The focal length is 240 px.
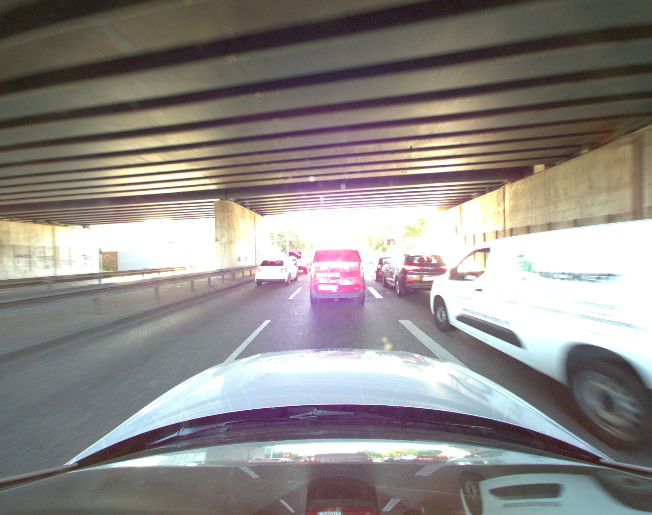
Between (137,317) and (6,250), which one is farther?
(6,250)

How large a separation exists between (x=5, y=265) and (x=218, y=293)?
22.7m

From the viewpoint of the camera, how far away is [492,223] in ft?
43.6

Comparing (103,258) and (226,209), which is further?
(103,258)

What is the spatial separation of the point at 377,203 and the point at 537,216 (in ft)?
33.2

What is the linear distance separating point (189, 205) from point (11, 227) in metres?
15.9

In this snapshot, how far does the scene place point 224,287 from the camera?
10.8m

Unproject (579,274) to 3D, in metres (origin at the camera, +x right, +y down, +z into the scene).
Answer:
(2.29, 0.17, 2.24)

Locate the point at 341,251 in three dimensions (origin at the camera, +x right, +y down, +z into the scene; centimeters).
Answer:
(32, -15, 750)

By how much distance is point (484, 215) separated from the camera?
45.8 ft

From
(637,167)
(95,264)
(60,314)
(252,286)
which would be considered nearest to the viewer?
(60,314)

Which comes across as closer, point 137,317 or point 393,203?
point 137,317

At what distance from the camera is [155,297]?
7.89 meters

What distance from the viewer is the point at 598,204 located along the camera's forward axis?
7.87m

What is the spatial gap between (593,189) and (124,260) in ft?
135

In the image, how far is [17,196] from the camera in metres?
13.6

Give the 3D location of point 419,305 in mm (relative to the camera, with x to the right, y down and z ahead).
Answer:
(2695, 1485, 7348)

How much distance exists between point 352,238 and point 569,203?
71104 mm

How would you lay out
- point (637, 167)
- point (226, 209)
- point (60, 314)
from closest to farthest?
1. point (60, 314)
2. point (637, 167)
3. point (226, 209)

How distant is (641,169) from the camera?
6.77 meters

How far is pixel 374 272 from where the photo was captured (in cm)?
1469

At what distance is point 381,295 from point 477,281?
5576 millimetres

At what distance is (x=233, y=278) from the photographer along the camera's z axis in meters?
15.0
